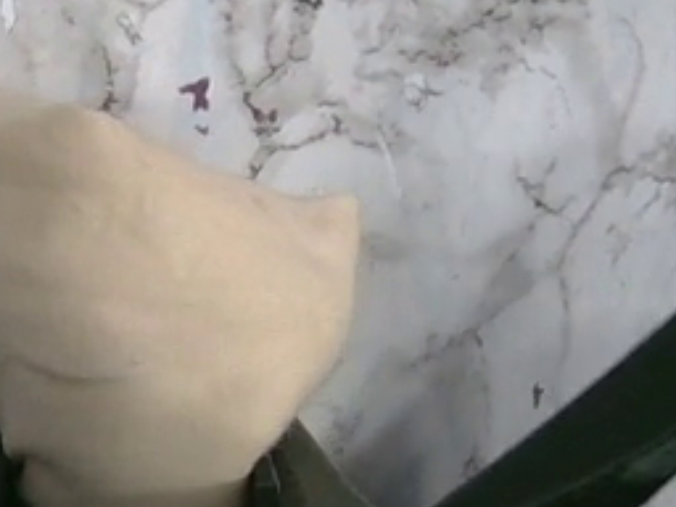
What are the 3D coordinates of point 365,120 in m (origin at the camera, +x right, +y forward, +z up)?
(0.005, 0.206, 0.026)

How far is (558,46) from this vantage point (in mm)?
262

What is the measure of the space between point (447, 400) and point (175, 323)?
0.145 meters

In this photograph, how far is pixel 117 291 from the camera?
0.110m

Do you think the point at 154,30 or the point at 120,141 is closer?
the point at 120,141

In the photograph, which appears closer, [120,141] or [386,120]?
[120,141]

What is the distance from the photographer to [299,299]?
12.6 cm

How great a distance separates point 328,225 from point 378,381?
0.094 metres

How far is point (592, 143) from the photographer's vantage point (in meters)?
0.286

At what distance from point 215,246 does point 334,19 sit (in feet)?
0.291

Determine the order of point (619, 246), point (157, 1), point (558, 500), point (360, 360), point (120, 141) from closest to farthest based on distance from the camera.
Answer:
1. point (120, 141)
2. point (157, 1)
3. point (558, 500)
4. point (360, 360)
5. point (619, 246)

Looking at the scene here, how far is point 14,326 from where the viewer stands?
0.110 m

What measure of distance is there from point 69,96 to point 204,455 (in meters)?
0.061

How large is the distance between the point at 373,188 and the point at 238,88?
0.045 m

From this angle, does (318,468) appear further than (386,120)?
No

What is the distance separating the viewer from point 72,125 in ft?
0.365

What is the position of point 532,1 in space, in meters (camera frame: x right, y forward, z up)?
(0.043, 0.248, 0.057)

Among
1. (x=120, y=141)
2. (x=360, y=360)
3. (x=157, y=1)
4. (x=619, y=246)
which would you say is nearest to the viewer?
(x=120, y=141)

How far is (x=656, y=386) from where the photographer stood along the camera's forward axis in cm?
20.4

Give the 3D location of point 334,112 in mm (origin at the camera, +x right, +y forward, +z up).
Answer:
(-1, 197, 26)

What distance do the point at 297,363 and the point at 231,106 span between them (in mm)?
64

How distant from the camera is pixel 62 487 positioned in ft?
0.373

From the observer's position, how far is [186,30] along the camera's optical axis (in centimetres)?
16.5
